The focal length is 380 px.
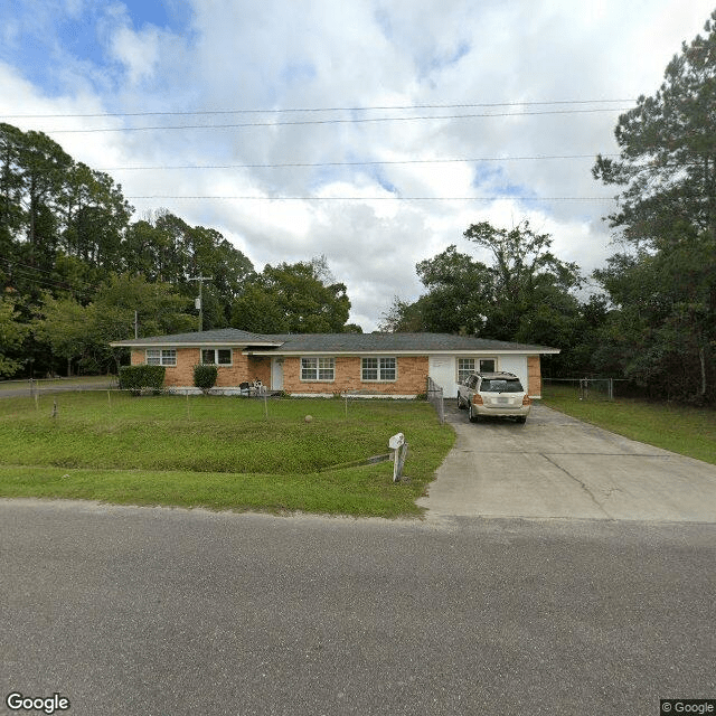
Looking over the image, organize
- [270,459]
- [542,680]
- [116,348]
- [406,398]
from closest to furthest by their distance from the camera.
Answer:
[542,680] → [270,459] → [406,398] → [116,348]

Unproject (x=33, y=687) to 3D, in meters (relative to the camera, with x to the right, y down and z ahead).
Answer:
(-1.86, 1.88, 2.19)

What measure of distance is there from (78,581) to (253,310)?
3808 centimetres

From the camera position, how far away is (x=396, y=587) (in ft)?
10.5

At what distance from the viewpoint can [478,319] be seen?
102 feet

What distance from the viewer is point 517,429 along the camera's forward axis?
11.7 metres

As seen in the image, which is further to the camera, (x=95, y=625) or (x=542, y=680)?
(x=95, y=625)

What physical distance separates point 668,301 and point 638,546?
2200 cm

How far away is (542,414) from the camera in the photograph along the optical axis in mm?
14570

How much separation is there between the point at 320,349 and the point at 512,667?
17.3 m

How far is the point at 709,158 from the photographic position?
1332 cm

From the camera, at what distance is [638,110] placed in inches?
591

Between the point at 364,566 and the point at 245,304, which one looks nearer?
the point at 364,566

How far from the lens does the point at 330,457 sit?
8.84 metres

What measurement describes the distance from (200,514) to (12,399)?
1931 centimetres

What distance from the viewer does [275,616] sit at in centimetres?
280

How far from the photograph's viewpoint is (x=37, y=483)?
20.9 ft

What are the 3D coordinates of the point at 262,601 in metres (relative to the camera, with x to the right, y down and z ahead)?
(-0.75, 1.90, 2.99)

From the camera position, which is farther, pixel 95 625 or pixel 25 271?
pixel 25 271

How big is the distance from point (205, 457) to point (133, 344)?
1396 cm

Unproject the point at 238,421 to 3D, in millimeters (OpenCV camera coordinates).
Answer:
(-3687, 1956, 11844)

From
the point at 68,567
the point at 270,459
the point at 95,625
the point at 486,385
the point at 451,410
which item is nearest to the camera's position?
the point at 95,625

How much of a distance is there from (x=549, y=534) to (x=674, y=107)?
1746cm
